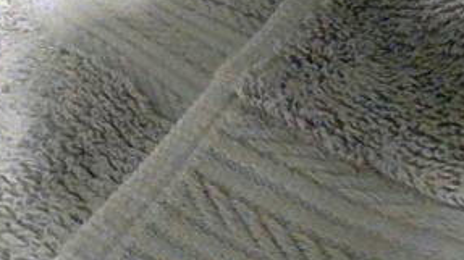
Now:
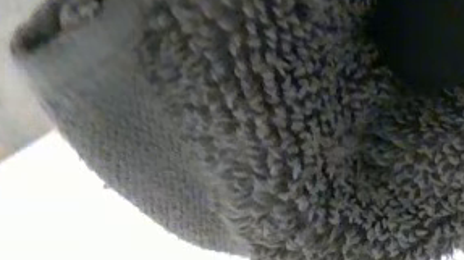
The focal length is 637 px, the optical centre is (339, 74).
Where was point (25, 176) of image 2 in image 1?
out of view
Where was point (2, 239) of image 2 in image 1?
out of view
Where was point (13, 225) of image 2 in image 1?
out of view
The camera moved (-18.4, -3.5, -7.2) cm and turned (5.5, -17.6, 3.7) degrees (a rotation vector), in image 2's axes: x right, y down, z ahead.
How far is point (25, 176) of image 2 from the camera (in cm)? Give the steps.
Match in image 1: out of view, so can't triangulate
Depth by eye ≈ 61.9 cm
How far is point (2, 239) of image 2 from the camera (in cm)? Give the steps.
Match in image 1: out of view, so can't triangulate
Depth by eye ≈ 54.0 cm
